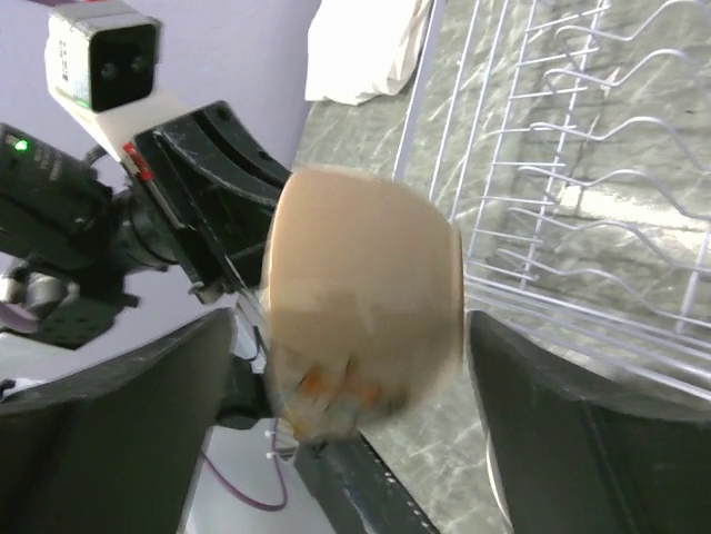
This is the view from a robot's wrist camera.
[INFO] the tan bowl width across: 6.7 cm.
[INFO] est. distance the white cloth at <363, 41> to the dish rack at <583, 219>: 39.1 cm.
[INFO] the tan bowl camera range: 14.1 cm.
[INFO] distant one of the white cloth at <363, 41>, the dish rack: The white cloth.
